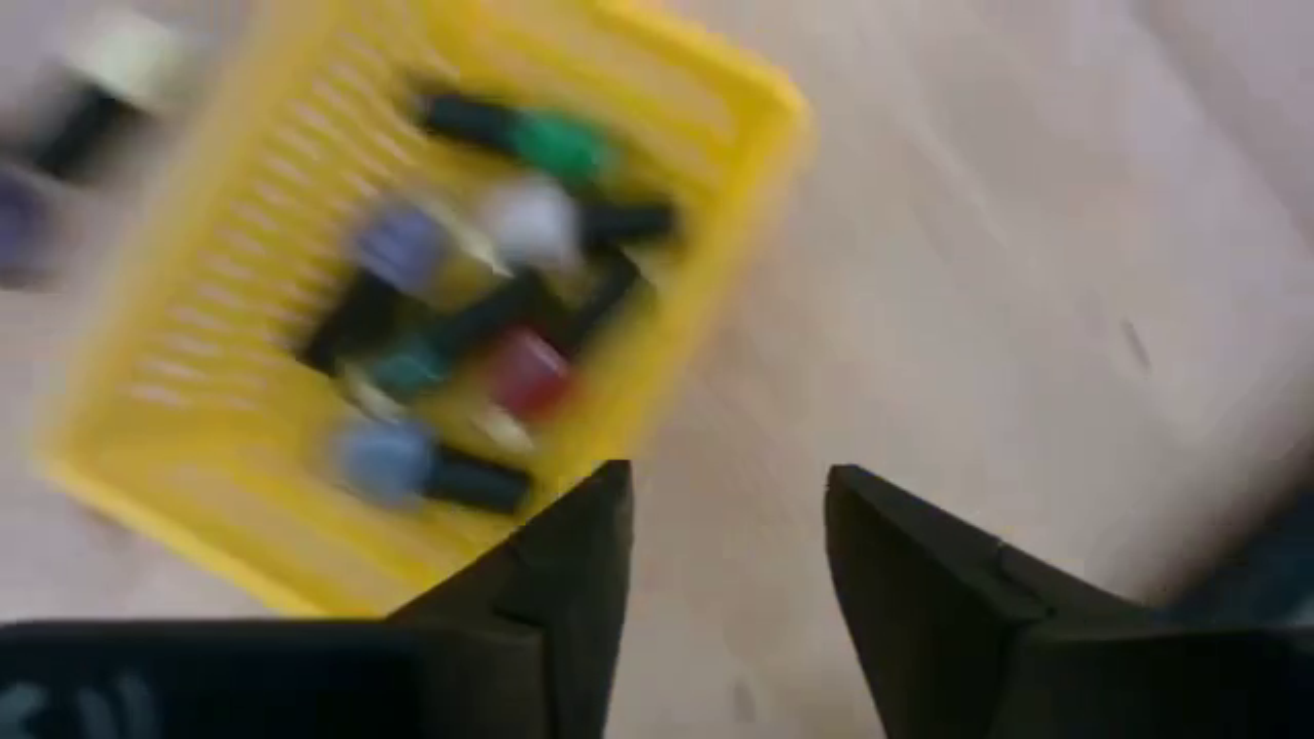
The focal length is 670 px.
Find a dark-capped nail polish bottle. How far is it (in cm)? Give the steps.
Position in the image: (403, 471)
Edges: (336, 461), (523, 470)
Size in pixels = √((523 - 336)² + (470 - 461)²) = 187 px
Physical size ≈ 5.3 cm
Distance from the camera = focal length × physical size / size in pixels = 670 × 5.3 / 187 = 19.0 cm
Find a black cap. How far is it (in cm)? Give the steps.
Position in the image: (473, 481)
Edges: (432, 469), (523, 499)
Size in pixels = √((523 - 432)² + (499 - 469)²) = 96 px
Physical size ≈ 2.7 cm
Distance from the camera = focal length × physical size / size in pixels = 670 × 2.7 / 96 = 18.8 cm
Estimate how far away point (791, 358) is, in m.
0.20
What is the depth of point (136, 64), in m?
0.21
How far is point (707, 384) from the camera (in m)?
0.20
